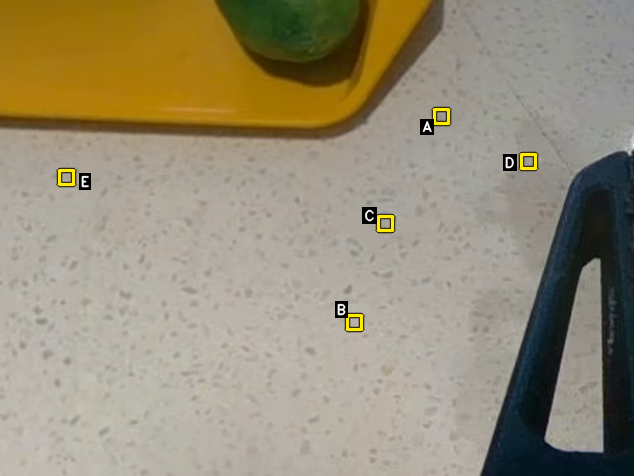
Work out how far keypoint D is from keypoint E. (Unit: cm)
19.6 cm.
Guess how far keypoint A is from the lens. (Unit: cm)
40.9 cm.
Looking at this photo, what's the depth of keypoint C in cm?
38.4 cm.
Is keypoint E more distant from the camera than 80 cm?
No.
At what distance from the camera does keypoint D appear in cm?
39.1 cm.
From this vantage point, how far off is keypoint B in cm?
36.3 cm.
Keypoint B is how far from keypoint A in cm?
10.9 cm.
